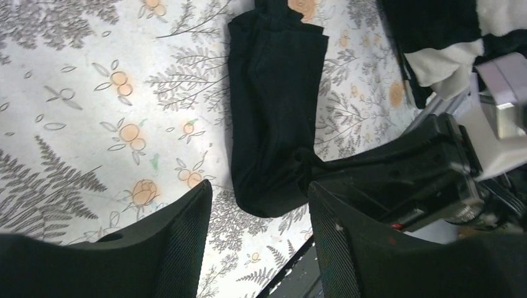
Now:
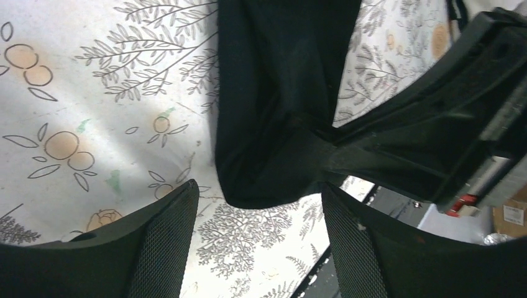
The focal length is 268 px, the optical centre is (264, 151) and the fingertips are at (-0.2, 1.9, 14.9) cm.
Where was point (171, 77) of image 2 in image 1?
[198, 99]
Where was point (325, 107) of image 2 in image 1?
[310, 137]
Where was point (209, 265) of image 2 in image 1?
[208, 237]
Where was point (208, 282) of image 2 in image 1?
[206, 251]
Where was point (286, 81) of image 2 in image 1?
[275, 122]
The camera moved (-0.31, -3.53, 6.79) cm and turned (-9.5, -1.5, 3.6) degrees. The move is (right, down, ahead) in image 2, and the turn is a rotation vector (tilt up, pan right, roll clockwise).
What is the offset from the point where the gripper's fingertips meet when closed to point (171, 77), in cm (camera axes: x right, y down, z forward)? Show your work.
In image 1: (198, 99)
Lens distortion: small
Without the rotation = (198, 99) rotated by (9.5, 1.5, -3.6) degrees = (198, 56)
Shift in x = 198 - 171 = 27 px
Pixels from centre = 198 - 264 = -66 px
Depth = (focal length * move right - pixels from centre * move ahead) / shift = (268 * (-0.31) - (-66) * 6.79) / 27 = (-83.08 - (-448.14)) / 27 = 365.06 / 27 = 13.5 cm
Right of the camera = (x - centre x) * depth / focal length = (171 - 264) * 13.5 / 268 = -4.7 cm
Down from the camera = (y - centre y) * depth / focal length = (77 - 151) * 13.5 / 268 = -3.7 cm
Offset = (right, down, depth) - fingertips = (-4.7, -3.7, 13.5) - (-0.2, 1.9, 14.9) = (-4.5, -5.6, -1.4) cm
Would the fingertips close on that exact spot? no
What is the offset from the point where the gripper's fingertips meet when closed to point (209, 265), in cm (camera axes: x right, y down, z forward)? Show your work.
In image 1: (208, 237)
Lens distortion: small
Without the rotation = (208, 237) rotated by (9.5, 1.5, -3.6) degrees = (221, 193)
Shift in y = 193 - 265 = -72 px
Pixels from centre = 193 - 151 = 42 px
Depth = (focal length * move down - pixels from centre * move ahead) / shift = (268 * (-3.53) - 42 * 6.79) / (-72) = (-946.04 - 285.18) / (-72) = -1231.22 / (-72) = 17.1 cm
Right of the camera = (x - centre x) * depth / focal length = (209 - 264) * 17.1 / 268 = -3.5 cm
Down from the camera = (y - centre y) * depth / focal length = (265 - 151) * 17.1 / 268 = 7.3 cm
Offset = (right, down, depth) - fingertips = (-3.5, 7.3, 17.1) - (-0.2, 1.9, 14.9) = (-3.3, 5.4, 2.2) cm
Would the fingertips close on that exact spot? no
